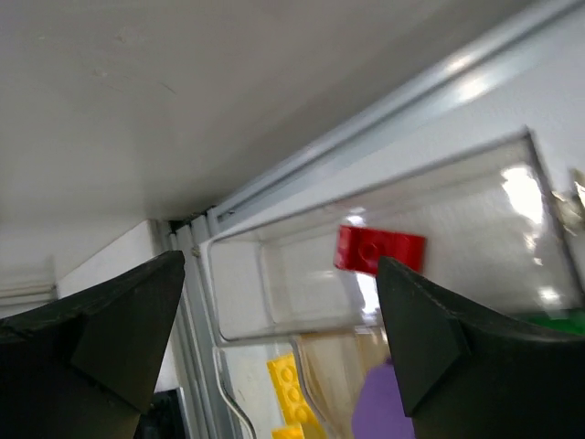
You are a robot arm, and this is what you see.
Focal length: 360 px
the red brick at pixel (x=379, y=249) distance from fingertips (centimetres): 11.1
